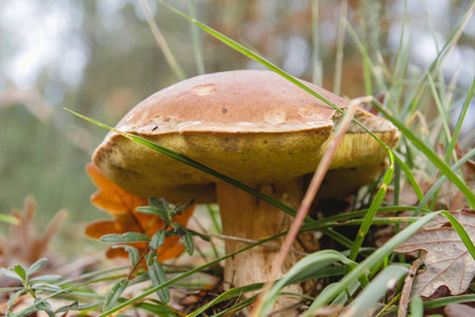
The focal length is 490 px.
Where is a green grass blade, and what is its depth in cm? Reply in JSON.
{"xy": [193, 165], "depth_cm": 19.8}
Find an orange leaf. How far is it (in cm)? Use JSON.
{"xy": [129, 218], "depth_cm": 28.6}
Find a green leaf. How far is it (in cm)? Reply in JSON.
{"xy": [125, 238], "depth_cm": 20.7}
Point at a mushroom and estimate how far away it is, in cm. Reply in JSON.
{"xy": [243, 152], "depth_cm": 18.8}
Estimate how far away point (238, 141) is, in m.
0.182
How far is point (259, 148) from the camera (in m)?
0.186
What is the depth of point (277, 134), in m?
0.180
